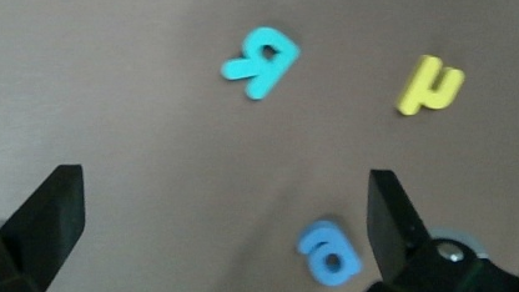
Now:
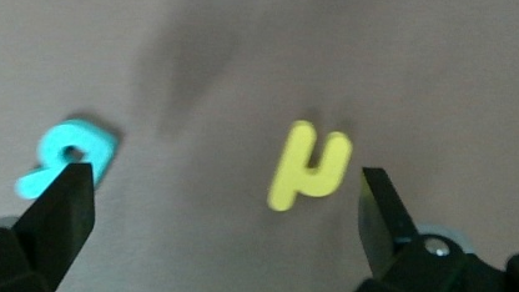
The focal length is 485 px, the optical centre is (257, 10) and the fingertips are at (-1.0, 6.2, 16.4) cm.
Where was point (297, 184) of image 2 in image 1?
[422, 98]
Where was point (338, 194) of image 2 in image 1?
[451, 109]
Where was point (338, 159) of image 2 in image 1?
[453, 84]
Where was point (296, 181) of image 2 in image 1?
[421, 96]
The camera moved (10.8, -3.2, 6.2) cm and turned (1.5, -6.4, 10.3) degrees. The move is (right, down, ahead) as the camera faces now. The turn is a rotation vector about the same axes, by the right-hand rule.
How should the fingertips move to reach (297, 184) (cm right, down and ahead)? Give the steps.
In image 1: (422, 98)
Lens distortion: small
Corrected for the turn = (422, 98) rotated by (-1.5, 6.4, -10.3) degrees = (501, 78)
Disparity in x = 501 - 297 = 204 px
Pixels from centre = 501 - 257 = 244 px
Depth = (focal length * move right - pixels from centre * move ahead) / disparity = (485 * 10.8 - 244 * 6.2) / 204 = (5238 - 1512.8) / 204 = 3725.2 / 204 = 18.3 cm
Right of the camera = (x - centre x) * depth / focal length = (297 - 257) * 18.3 / 485 = 1.5 cm
Down from the camera = (y - centre y) * depth / focal length = (184 - 10) * 18.3 / 485 = 6.6 cm
Offset = (right, down, depth) - fingertips = (1.5, 6.6, 18.3) - (-1.0, 6.2, 16.4) = (2.5, 0.4, 1.9) cm
Between the fingers? no
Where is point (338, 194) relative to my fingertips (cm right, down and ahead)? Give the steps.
In image 1: (451, 109)
Lens distortion: small
Corrected for the turn = (451, 109) rotated by (-1.5, 6.4, -10.3) degrees = (535, 84)
Disparity in x = 535 - 338 = 197 px
Pixels from centre = 535 - 257 = 278 px
Depth = (focal length * move right - pixels from centre * move ahead) / disparity = (485 * 10.8 - 278 * 6.2) / 197 = (5238 - 1723.6) / 197 = 3514.4 / 197 = 17.8 cm
Right of the camera = (x - centre x) * depth / focal length = (338 - 257) * 17.8 / 485 = 3.0 cm
Down from the camera = (y - centre y) * depth / focal length = (194 - 10) * 17.8 / 485 = 6.8 cm
Offset = (right, down, depth) - fingertips = (3.0, 6.8, 17.8) - (-1.0, 6.2, 16.4) = (4.0, 0.6, 1.4) cm
Between the fingers? maybe
